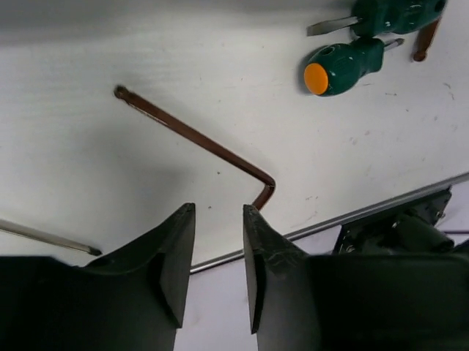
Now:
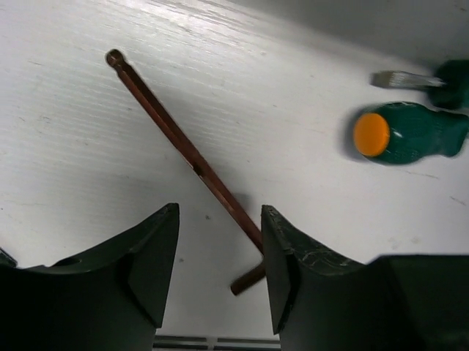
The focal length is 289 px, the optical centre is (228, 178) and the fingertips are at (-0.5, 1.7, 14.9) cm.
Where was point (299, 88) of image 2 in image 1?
[256, 59]
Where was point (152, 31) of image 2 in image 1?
[139, 60]
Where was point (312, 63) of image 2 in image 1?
[260, 37]
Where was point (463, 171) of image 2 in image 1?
[391, 70]
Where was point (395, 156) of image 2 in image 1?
[336, 89]
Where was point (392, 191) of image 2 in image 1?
[342, 105]
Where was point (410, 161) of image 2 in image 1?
[348, 88]
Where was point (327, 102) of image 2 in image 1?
[279, 61]
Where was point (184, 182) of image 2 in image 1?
[195, 155]
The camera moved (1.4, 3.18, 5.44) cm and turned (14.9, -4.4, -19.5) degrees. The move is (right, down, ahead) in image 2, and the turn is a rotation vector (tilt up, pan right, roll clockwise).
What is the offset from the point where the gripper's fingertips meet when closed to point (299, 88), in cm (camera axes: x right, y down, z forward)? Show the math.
Match in image 1: (256, 59)
Lens distortion: small
Without the rotation = (256, 59) rotated by (-14.9, 4.4, 19.5) degrees = (300, 156)
Shift in y = 156 - 88 = 68 px
Pixels from centre = 156 - 178 = -22 px
Depth = (focal length * move down - pixels from centre * move ahead) / shift = (289 * 3.18 - (-22) * 5.44) / 68 = (919.02 - (-119.68)) / 68 = 1038.7 / 68 = 15.3 cm
Right of the camera = (x - centre x) * depth / focal length = (299 - 228) * 15.3 / 289 = 3.8 cm
Down from the camera = (y - centre y) * depth / focal length = (88 - 178) * 15.3 / 289 = -4.8 cm
From the fingertips = (right, down, depth) - fingertips = (3.8, -4.8, 15.3) - (-0.5, 1.7, 14.9) = (4.3, -6.5, 0.4) cm
Between the fingers? no
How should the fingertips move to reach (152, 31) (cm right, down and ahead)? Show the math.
Match in image 1: (139, 60)
Lens distortion: small
Without the rotation = (139, 60) rotated by (-14.9, 4.4, 19.5) degrees = (196, 124)
Shift in y = 124 - 31 = 93 px
Pixels from centre = 124 - 178 = -54 px
Depth = (focal length * move down - pixels from centre * move ahead) / shift = (289 * 3.18 - (-54) * 5.44) / 93 = (919.02 - (-293.76)) / 93 = 1212.78 / 93 = 13.0 cm
Right of the camera = (x - centre x) * depth / focal length = (152 - 228) * 13.0 / 289 = -3.4 cm
Down from the camera = (y - centre y) * depth / focal length = (31 - 178) * 13.0 / 289 = -6.6 cm
From the fingertips = (right, down, depth) - fingertips = (-3.4, -6.6, 13.0) - (-0.5, 1.7, 14.9) = (-2.9, -8.3, -1.9) cm
Between the fingers? no
